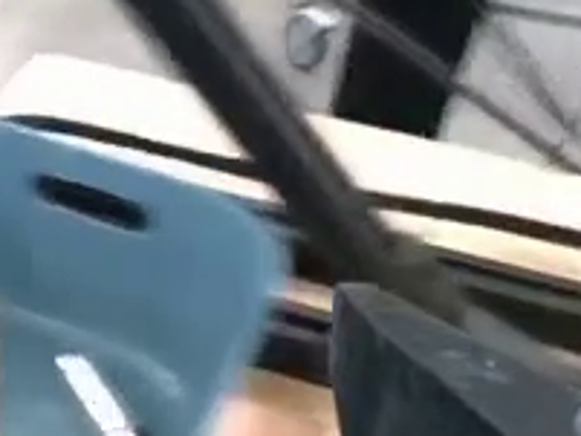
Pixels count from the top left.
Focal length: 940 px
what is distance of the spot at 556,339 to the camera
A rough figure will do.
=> Approximately 37 centimetres.
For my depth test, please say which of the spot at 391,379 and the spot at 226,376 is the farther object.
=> The spot at 226,376.
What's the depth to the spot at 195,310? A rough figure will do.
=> Approximately 31 centimetres.
